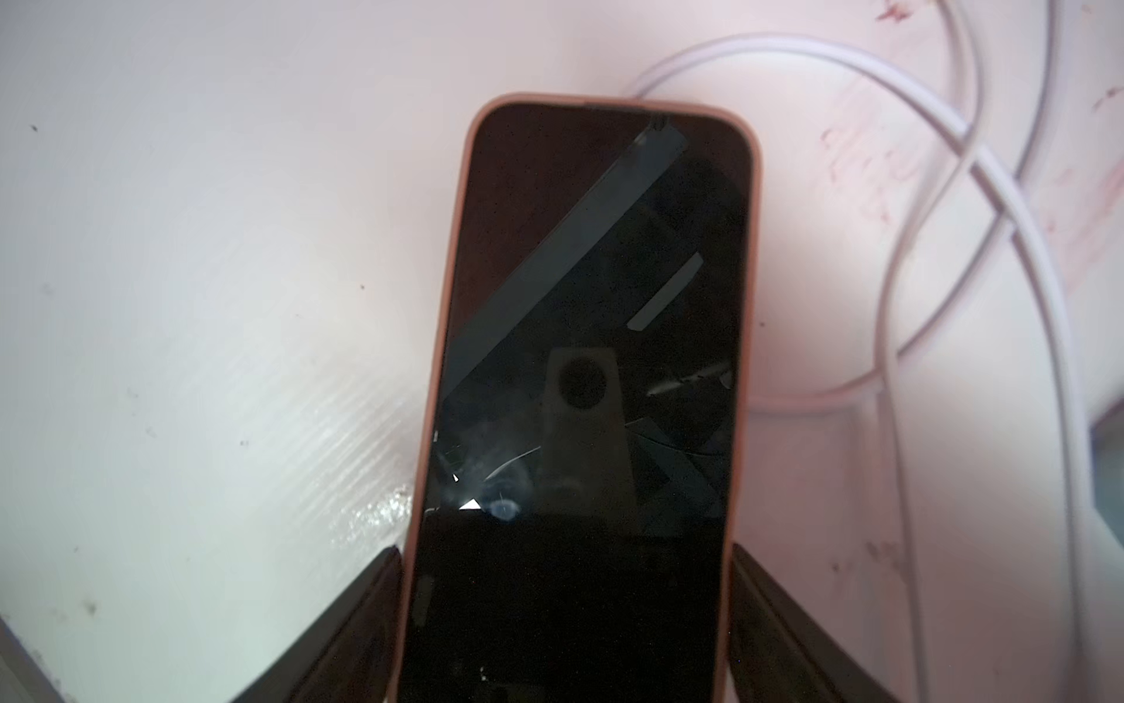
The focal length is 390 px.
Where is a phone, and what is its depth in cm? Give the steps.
Location: (568, 582)
Edges: (430, 394), (741, 420)
Apparent span = √((741 − 430)² + (420 − 394)²) = 312 px
True span ≈ 7.1 cm
Distance from the camera = focal length × true span ÷ apparent span = 390 × 7.1 ÷ 312 = 8.9 cm
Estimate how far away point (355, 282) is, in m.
0.11
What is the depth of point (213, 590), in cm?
9.9
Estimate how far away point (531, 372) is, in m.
0.09
